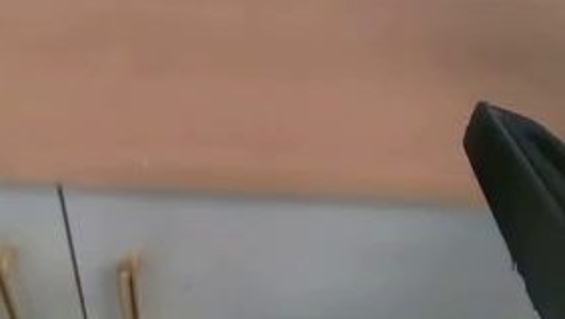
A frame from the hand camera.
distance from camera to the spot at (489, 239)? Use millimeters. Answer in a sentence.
Measured from the camera, the spot at (489, 239) is 376 mm away.
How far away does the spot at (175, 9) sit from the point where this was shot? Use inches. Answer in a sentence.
Measured from the camera, the spot at (175, 9) is 17.2 in away.
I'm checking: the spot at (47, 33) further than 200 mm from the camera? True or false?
true
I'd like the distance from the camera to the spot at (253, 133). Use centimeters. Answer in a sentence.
The spot at (253, 133) appears at a camera distance of 35.2 cm.
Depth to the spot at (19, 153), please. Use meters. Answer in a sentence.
Looking through the camera, the spot at (19, 153) is about 0.321 m away.
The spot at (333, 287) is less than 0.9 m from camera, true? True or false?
true
